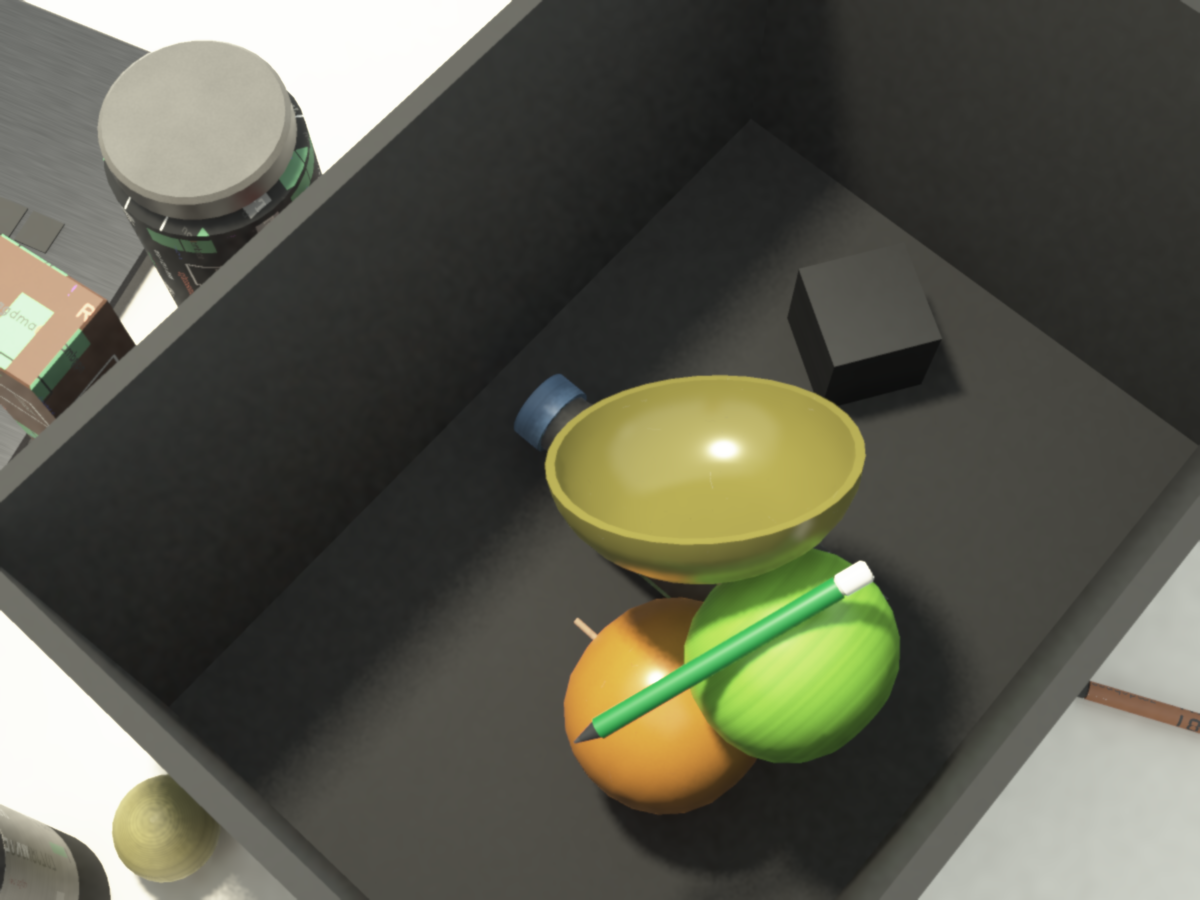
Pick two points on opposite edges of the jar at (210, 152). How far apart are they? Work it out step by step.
Physical size ~ 7.7 cm
Opposite edges: (120, 203), (297, 104)
Size in the image = sqrt((297 - 120)**2 + (203 - 104)**2) = 203 px
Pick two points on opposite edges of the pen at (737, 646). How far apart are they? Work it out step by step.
Physical size ~ 10.6 cm
Opposite edges: (574, 742), (868, 570)
Size in the image = sqrt((868 - 574)**2 + (742 - 570)**2) = 341 px
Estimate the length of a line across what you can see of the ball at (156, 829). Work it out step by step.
Physical size ~ 3.8 cm
Opposite edges: (123, 797), (197, 869)
Size in the image = sqrt((197 - 123)**2 + (869 - 797)**2) = 103 px
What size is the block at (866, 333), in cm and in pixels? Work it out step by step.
Physical size ~ 6.2 cm
Opposite edges: (846, 257), (882, 394)
Size in the image = sqrt((882 - 846)**2 + (394 - 257)**2) = 142 px
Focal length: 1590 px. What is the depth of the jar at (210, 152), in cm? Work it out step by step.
Distance from the camera = focal length * physical size / size in the image = 1590 * 7.7 / 203 = 60.3 cm
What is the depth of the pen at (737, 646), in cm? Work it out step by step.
Distance from the camera = focal length * physical size / size in the image = 1590 * 10.6 / 341 = 49.4 cm
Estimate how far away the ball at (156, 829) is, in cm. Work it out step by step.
Distance from the camera = focal length * physical size / size in the image = 1590 * 3.8 / 103 = 58.7 cm
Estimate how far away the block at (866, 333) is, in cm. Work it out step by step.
Distance from the camera = focal length * physical size / size in the image = 1590 * 6.2 / 142 = 69.4 cm
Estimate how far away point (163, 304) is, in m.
0.704
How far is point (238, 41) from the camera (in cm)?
75.4
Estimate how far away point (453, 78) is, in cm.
48.6
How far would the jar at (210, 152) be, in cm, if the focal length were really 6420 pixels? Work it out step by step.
Distance from the camera = focal length * physical size / size in the image = 6420 * 7.7 / 203 = 243.5 cm
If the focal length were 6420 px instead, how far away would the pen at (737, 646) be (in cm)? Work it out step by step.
Distance from the camera = focal length * physical size / size in the image = 6420 * 10.6 / 341 = 199.6 cm
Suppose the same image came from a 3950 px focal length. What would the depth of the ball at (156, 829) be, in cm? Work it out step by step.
Distance from the camera = focal length * physical size / size in the image = 3950 * 3.8 / 103 = 145.7 cm
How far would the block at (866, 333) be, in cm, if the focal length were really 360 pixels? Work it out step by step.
Distance from the camera = focal length * physical size / size in the image = 360 * 6.2 / 142 = 15.7 cm
